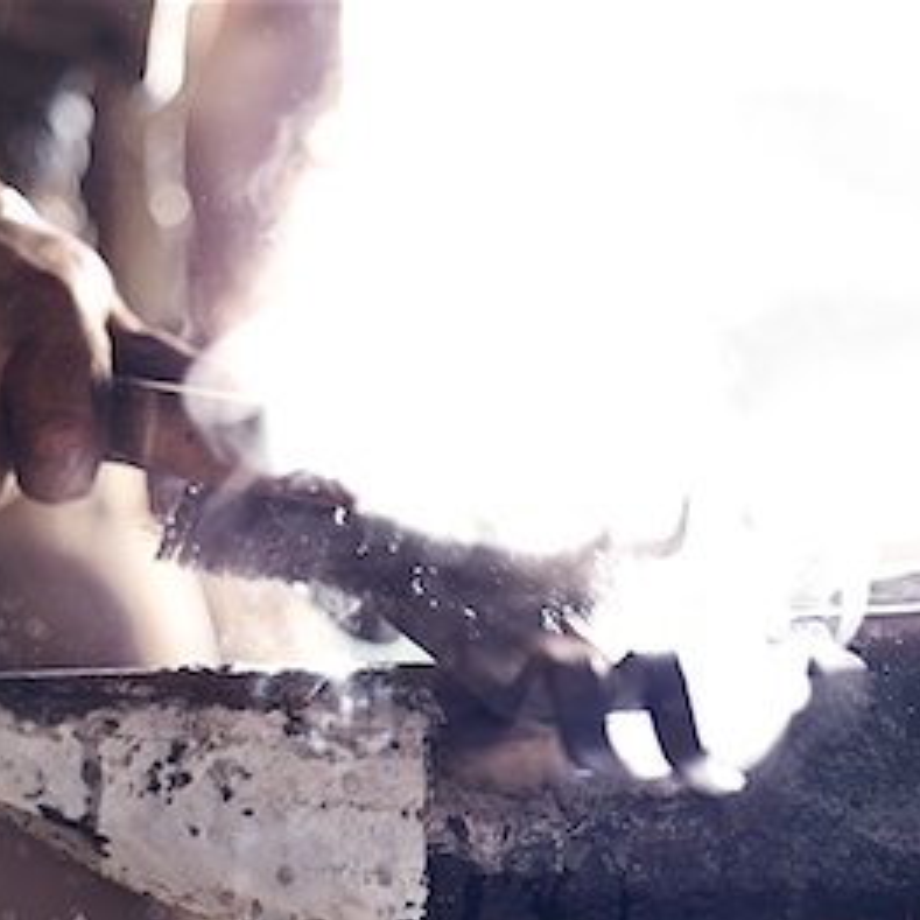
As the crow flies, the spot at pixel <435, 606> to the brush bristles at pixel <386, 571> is 4 cm.
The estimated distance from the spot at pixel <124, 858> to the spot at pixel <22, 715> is 6 cm.
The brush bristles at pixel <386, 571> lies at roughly 119 cm from the camera.
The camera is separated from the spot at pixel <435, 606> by 115 cm.
